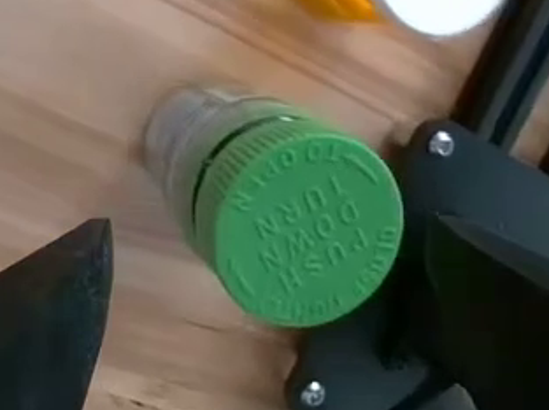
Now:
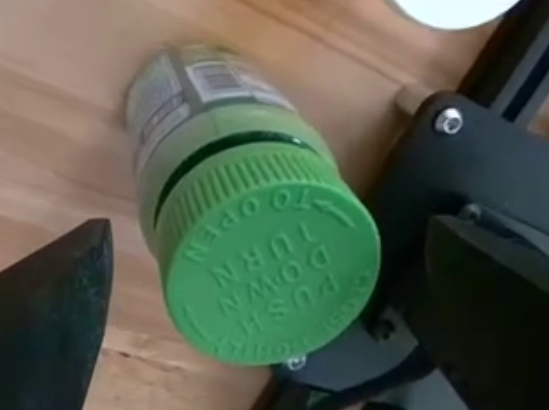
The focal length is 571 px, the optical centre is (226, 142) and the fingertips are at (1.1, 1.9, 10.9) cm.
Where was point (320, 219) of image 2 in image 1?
[348, 173]
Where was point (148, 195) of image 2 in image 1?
[181, 191]
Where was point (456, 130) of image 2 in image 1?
[449, 152]
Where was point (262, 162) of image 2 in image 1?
[293, 125]
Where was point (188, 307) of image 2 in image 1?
[234, 261]
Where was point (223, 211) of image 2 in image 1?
[265, 161]
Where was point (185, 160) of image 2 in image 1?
[218, 144]
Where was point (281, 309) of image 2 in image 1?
[316, 265]
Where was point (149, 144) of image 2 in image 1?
[182, 141]
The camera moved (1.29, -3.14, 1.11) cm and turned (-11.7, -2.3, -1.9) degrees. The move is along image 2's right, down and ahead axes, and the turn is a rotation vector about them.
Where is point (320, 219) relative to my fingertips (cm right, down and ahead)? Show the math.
Match in image 1: (348, 173)
Lens distortion: small
Corrected for the turn = (348, 173) rotated by (11.7, 2.3, 1.9) degrees = (374, 60)
Disparity in y = 60 - 219 = -159 px
Pixels from centre = 60 - 142 = -82 px
Depth = (focal length * move down - pixels from centre * move ahead) / disparity = (571 * (-3.14) - (-82) * 1.11) / (-159) = (-1792.94 - (-91.02)) / (-159) = -1701.92 / (-159) = 10.7 cm
Right of the camera = (x - centre x) * depth / focal length = (320 - 226) * 10.7 / 571 = 1.8 cm
Down from the camera = (y - centre y) * depth / focal length = (219 - 142) * 10.7 / 571 = 1.4 cm
Offset = (right, down, depth) - fingertips = (1.8, 1.4, 10.7) - (1.1, 1.9, 10.9) = (0.7, -0.5, -0.2) cm
If I closed now, would that point be between the fingertips? yes
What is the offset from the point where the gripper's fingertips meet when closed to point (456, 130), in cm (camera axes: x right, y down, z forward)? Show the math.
Match in image 1: (449, 152)
Lens distortion: small
Corrected for the turn = (449, 152) rotated by (11.7, 2.3, 1.9) degrees = (481, 41)
Disparity in y = 41 - 130 = -89 px
Pixels from centre = 41 - 142 = -101 px
Depth = (focal length * move down - pixels from centre * move ahead) / disparity = (571 * (-3.14) - (-101) * 1.11) / (-89) = (-1792.94 - (-112.11)) / (-89) = -1680.83 / (-89) = 18.9 cm
Right of the camera = (x - centre x) * depth / focal length = (456 - 226) * 18.9 / 571 = 7.6 cm
Down from the camera = (y - centre y) * depth / focal length = (130 - 142) * 18.9 / 571 = -0.4 cm
Offset = (right, down, depth) - fingertips = (7.6, -0.4, 18.9) - (1.1, 1.9, 10.9) = (6.5, -2.3, 8.0) cm
If I closed now, would that point be between the fingertips? no
